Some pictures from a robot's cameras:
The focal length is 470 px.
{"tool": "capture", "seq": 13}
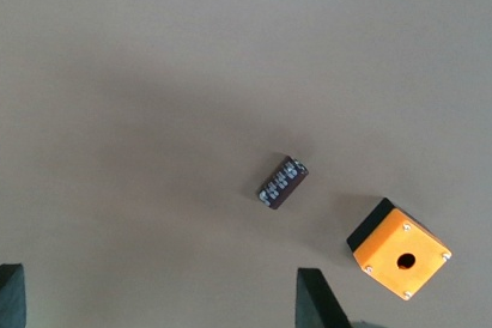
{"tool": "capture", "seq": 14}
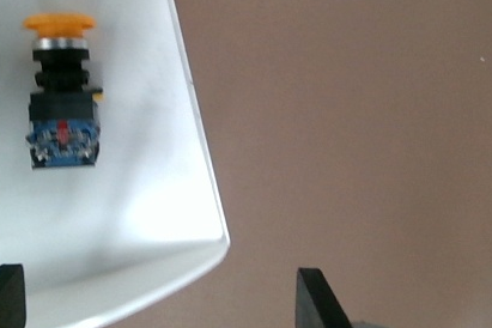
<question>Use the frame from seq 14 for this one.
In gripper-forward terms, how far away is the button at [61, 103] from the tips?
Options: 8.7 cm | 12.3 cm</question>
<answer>8.7 cm</answer>
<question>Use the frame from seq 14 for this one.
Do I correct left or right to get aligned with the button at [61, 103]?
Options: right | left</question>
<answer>left</answer>
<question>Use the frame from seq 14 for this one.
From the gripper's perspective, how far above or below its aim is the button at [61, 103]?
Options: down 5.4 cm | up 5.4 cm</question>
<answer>up 5.4 cm</answer>
